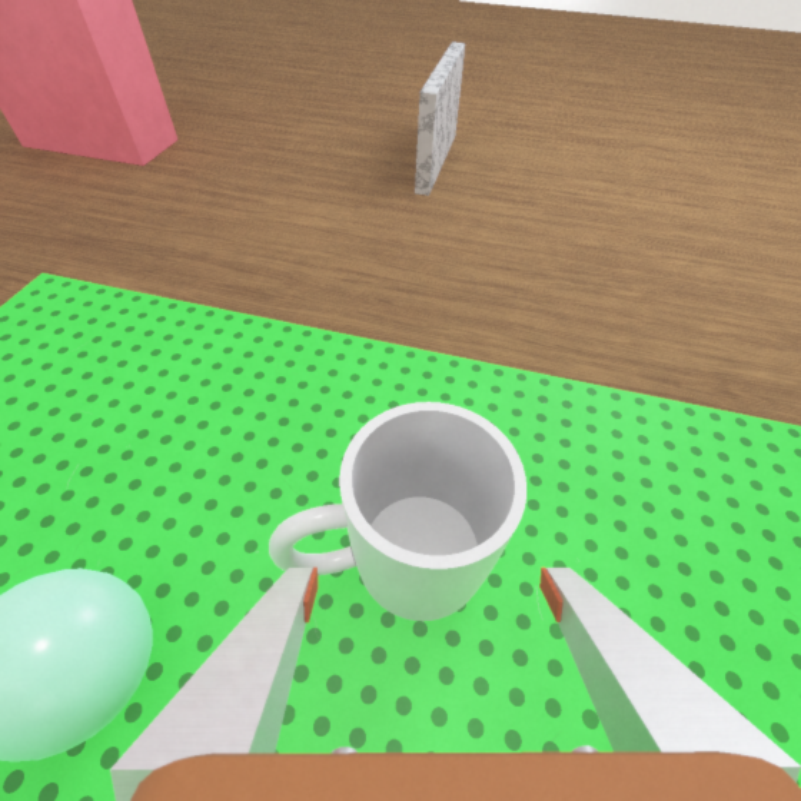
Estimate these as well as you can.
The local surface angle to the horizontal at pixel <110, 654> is 62 deg.
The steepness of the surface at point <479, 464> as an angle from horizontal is 89 deg.
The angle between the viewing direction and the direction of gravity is 38 deg.
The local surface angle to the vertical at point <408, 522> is 90 deg.
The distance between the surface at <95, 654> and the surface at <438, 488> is 16.4 centimetres.
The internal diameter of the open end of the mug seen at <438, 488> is 6.4 centimetres.
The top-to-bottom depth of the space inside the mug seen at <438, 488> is 7.9 centimetres.
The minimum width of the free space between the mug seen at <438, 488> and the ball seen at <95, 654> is 5.7 centimetres.
